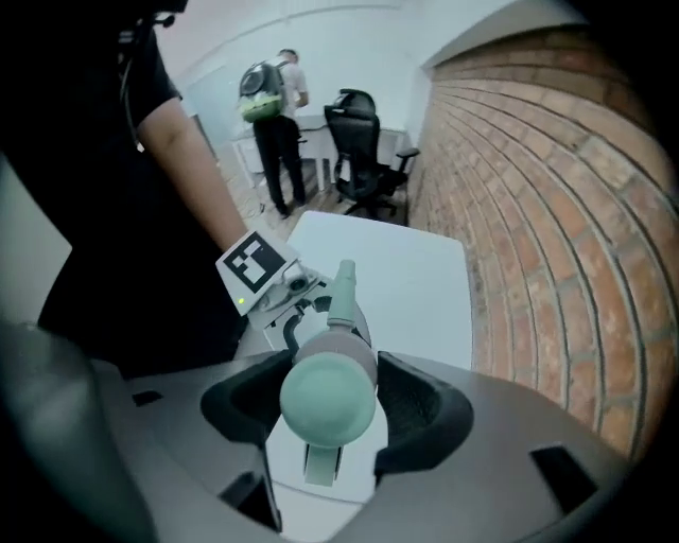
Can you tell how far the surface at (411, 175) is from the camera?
About 5.4 feet
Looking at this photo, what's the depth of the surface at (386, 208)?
About 5.2 feet
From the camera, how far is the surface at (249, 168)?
About 7.1 feet
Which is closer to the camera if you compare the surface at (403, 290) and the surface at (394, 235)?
The surface at (403, 290)
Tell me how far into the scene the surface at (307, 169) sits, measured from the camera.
About 7.2 feet
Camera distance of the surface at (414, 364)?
About 0.2 feet
